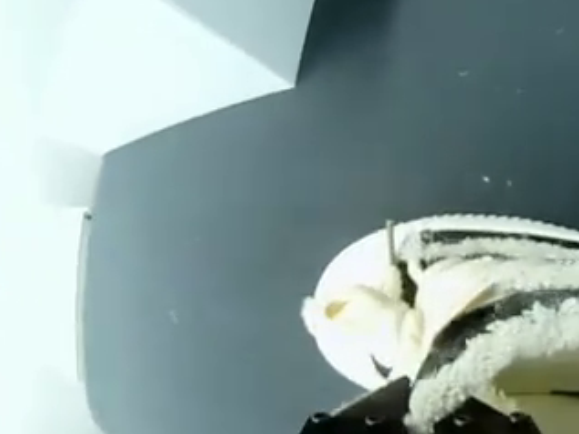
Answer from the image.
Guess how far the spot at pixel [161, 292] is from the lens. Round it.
I'd estimate 37 centimeters.
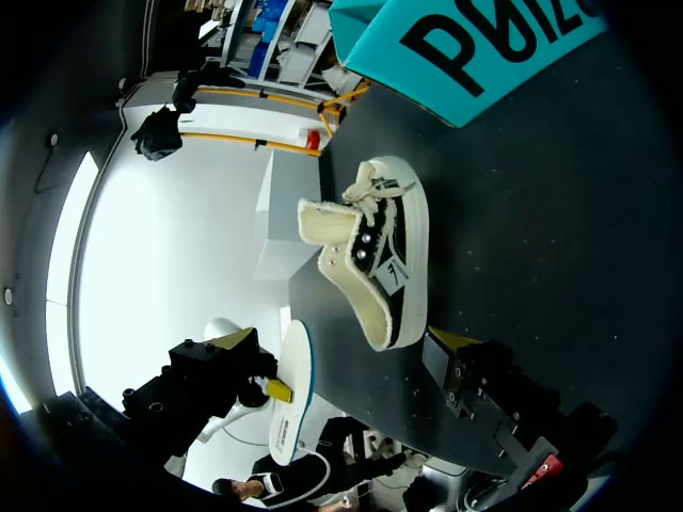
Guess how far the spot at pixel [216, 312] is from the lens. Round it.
I'd estimate 145 centimeters.
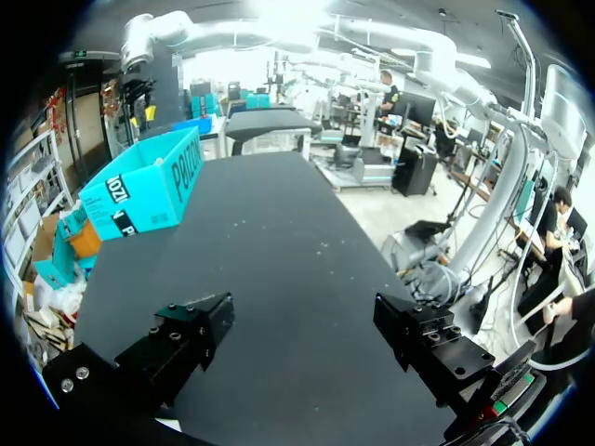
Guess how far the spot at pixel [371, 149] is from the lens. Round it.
I'd estimate 190 centimeters.
